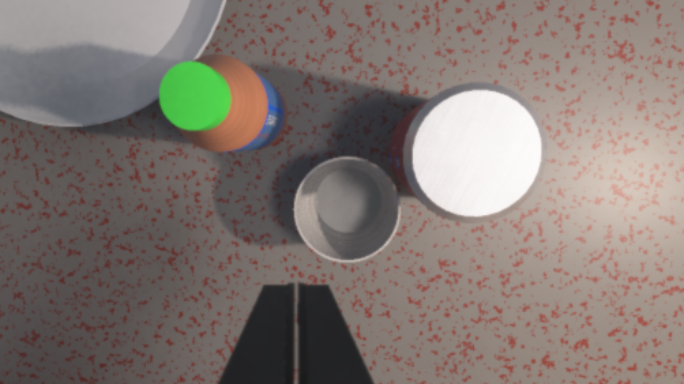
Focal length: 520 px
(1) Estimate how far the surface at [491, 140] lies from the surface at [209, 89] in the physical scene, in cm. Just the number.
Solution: 13.1
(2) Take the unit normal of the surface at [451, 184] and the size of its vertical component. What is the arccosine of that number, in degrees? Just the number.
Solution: 0
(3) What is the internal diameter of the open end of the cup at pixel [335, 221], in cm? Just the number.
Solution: 6.2
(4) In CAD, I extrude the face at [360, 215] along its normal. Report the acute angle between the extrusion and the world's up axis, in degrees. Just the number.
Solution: 0
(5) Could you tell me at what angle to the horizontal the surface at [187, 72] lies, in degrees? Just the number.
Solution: 0
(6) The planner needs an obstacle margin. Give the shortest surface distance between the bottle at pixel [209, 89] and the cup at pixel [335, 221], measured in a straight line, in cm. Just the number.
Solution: 3.4
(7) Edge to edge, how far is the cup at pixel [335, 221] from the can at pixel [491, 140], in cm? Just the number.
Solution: 0.4
